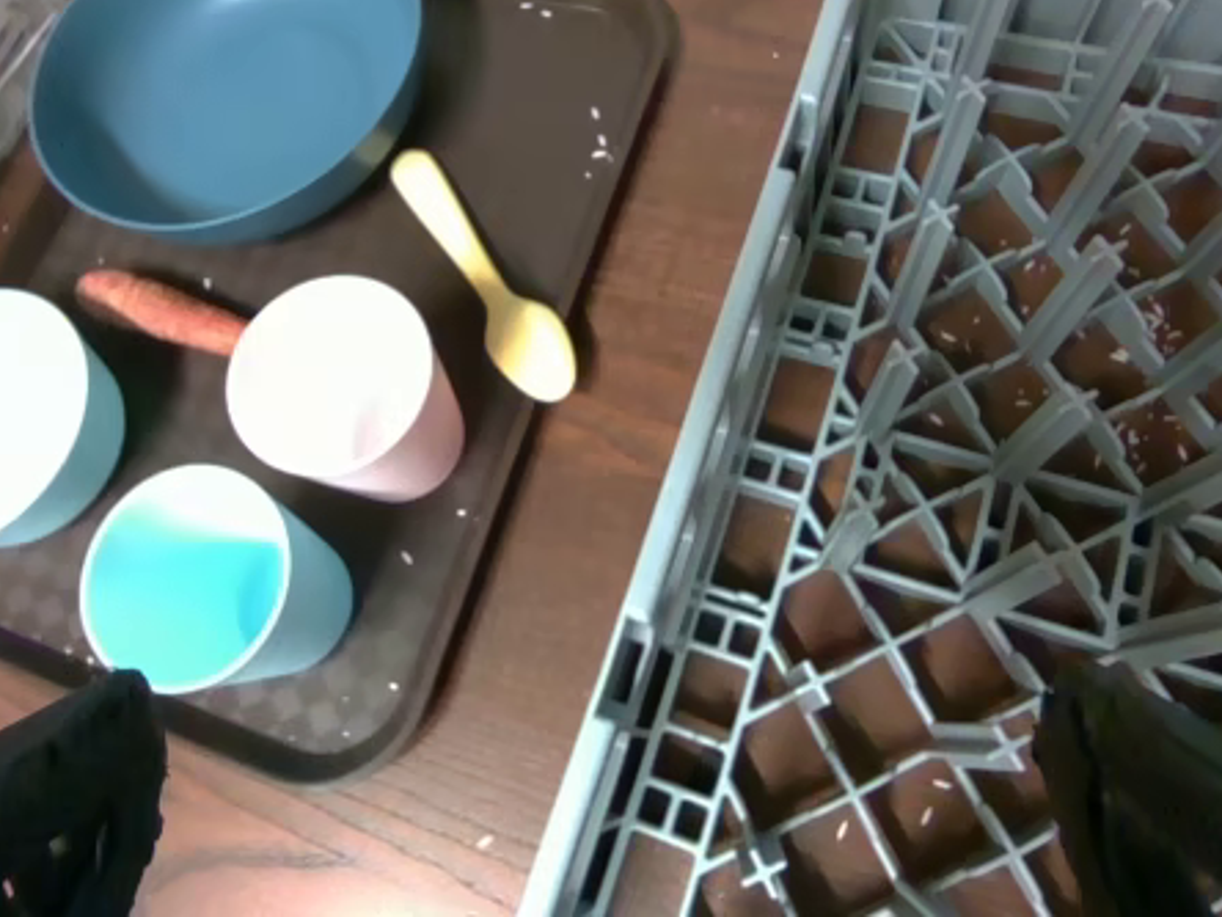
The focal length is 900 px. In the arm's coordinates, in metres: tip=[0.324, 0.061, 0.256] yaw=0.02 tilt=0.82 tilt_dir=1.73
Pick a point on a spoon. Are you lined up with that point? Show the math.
Spoon: pixel (527, 340)
Where the gripper would land if lowered straight down: (692, 765)
Offset right in the picture ≈ -0.063 m
Offset up in the picture ≈ 0.169 m
Picture right, in the arm's axes = (cos(yaw), sin(yaw)) = (cos(0.02), sin(0.02)) = (1.000, 0.020)
Picture up, in the arm's axes = (-sin(yaw), cos(yaw)) = (-0.020, 1.000)
Move = offset right × picture right + offset up × picture up = -0.063 × (1.000, 0.020) + 0.169 × (-0.020, 1.000) = (-0.066, 0.168) m
New position = tip + move = (0.324, 0.061) + (-0.066, 0.168) = (0.258, 0.229) m
Distance to move = √((-0.066)² + 0.168²) = 0.180 m
Lined up (within 0.02 m)? 0.180 ≥ 0.02, so no
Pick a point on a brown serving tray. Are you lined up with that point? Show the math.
Brown serving tray: pixel (527, 67)
Where the gripper would land if lowered straight down: (692, 765)
Offset right in the picture ≈ -0.070 m
Offset up in the picture ≈ 0.333 m
Picture right, in the arm's axes = (cos(yaw), sin(yaw)) = (cos(0.02), sin(0.02)) = (1.000, 0.020)
Picture up, in the arm's axes = (-sin(yaw), cos(yaw)) = (-0.020, 1.000)
Move = offset right × picture right + offset up × picture up = -0.070 × (1.000, 0.020) + 0.333 × (-0.020, 1.000) = (-0.077, 0.332) m
New position = tip + move = (0.324, 0.061) + (-0.077, 0.332) = (0.247, 0.393) m
Distance to move = √((-0.077)² + 0.332²) = 0.341 m
Lined up (within 0.02 m)? 0.341 ≥ 0.02, so no
